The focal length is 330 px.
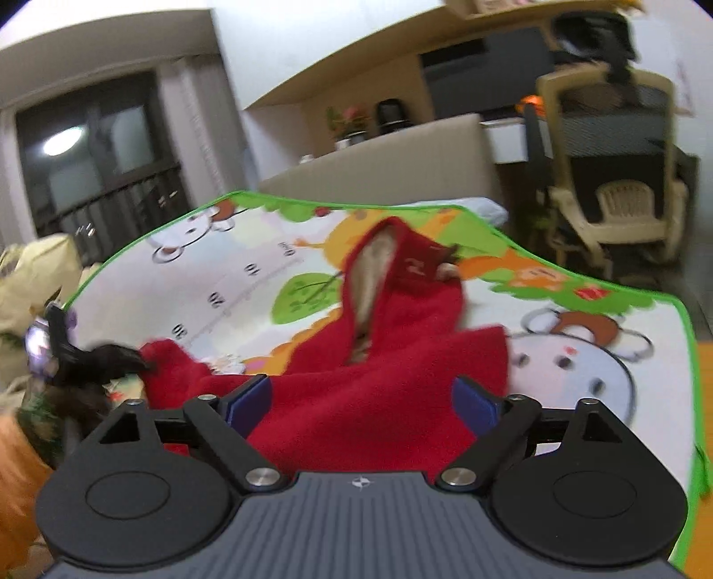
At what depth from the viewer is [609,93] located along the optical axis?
21.59 inches

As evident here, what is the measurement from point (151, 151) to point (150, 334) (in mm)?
2467

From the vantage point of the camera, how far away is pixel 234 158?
8.413 feet

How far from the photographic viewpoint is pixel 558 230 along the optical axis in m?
0.885

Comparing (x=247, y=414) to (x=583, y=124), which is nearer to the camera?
(x=247, y=414)

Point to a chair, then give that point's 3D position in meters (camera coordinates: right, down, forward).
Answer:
(624,178), at (0.764, -0.360, 0.693)

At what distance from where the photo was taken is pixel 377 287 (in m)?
0.423

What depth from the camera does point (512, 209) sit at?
1.322 m

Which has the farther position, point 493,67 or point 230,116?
point 230,116

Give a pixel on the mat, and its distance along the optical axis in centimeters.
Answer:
(579,348), 29.5 centimeters

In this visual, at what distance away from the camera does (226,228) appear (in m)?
0.718

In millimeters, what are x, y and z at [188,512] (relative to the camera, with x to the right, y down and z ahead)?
(-29, 36, 42)

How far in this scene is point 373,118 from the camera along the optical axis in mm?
1817

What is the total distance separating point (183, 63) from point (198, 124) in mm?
664

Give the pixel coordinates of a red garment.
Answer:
(379, 365)

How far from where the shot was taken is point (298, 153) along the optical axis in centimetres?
220.3

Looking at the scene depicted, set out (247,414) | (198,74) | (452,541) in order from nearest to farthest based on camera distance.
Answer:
(452,541) → (247,414) → (198,74)

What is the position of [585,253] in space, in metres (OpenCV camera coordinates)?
(0.663, -0.145, 0.817)

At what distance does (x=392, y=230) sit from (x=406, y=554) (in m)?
0.430

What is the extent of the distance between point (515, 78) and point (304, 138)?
1.552m
